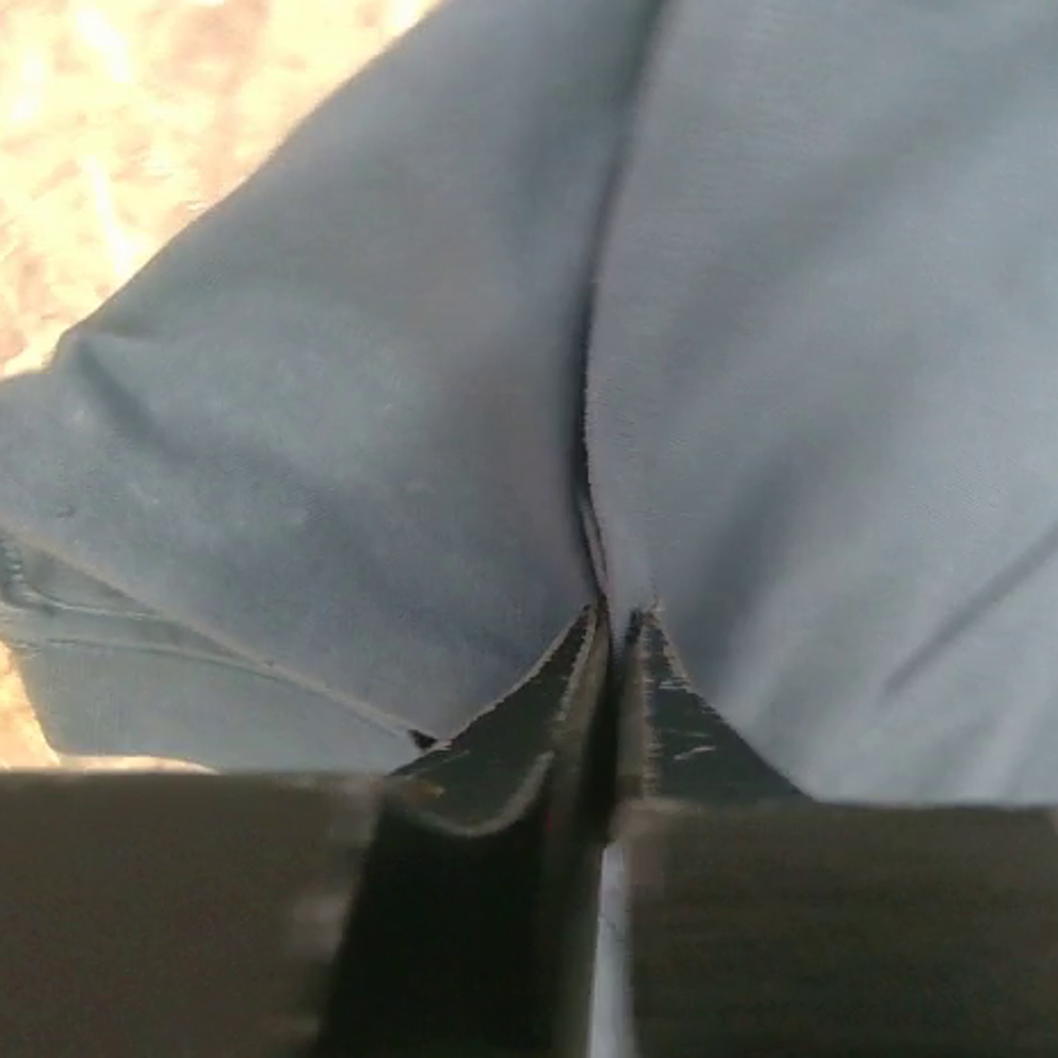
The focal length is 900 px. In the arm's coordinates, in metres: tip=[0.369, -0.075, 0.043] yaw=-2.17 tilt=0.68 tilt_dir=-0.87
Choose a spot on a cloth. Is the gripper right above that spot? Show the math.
Cloth: pixel (913, 331)
Where the gripper would land: (606, 598)
Error right in the image: about 0.060 m
Error up in the image: about 0.048 m
Image right, in the arm's axes = (cos(yaw), sin(yaw)) = (cos(-2.17), sin(-2.17)) = (-0.564, -0.826)
Image up, in the arm's axes = (-sin(yaw), cos(yaw)) = (0.826, -0.564)
Move = error right * image right + error up * image up = 0.060 * (-0.564, -0.826) + 0.048 * (0.826, -0.564) = (0.006, -0.077) m
New position = tip + move = (0.369, -0.075) + (0.006, -0.077) = (0.375, -0.152) m
Distance to move = sqrt(0.006^2 + (-0.077)^2) = 0.077 m
Lined up (within 0.02 m)? 0.077 >= 0.02, so no
